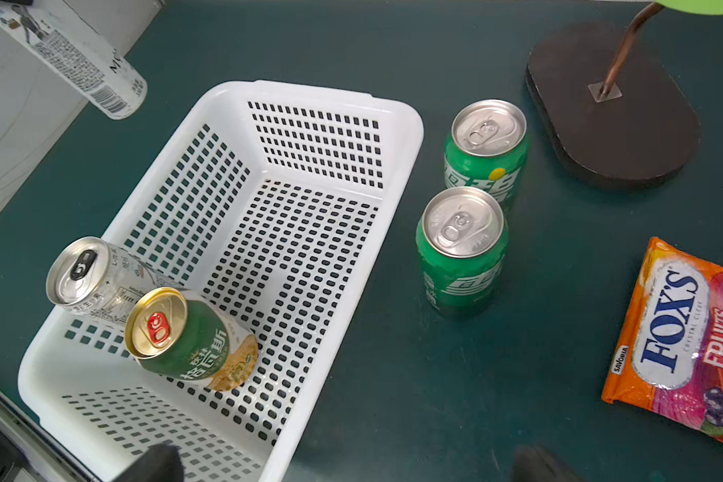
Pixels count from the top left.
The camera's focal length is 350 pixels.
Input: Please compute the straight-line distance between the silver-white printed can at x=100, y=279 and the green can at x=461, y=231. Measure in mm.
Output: 270 millimeters.
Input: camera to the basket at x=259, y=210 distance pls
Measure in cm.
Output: 44.9 centimeters.
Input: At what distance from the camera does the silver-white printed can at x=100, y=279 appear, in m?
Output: 0.261 meters.
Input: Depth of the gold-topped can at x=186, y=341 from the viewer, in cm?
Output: 26.7 centimeters.
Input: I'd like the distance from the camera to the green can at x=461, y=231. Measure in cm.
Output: 25.1 centimeters.
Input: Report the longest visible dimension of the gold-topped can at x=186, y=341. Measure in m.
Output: 0.121 meters.
